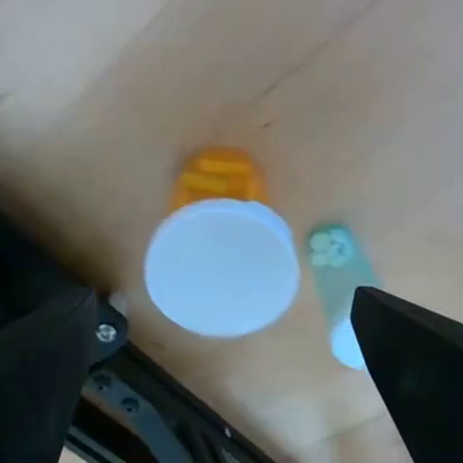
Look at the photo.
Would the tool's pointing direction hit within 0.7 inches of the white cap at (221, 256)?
yes
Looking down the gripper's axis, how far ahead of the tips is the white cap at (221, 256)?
0.7 inches from the fingertips.
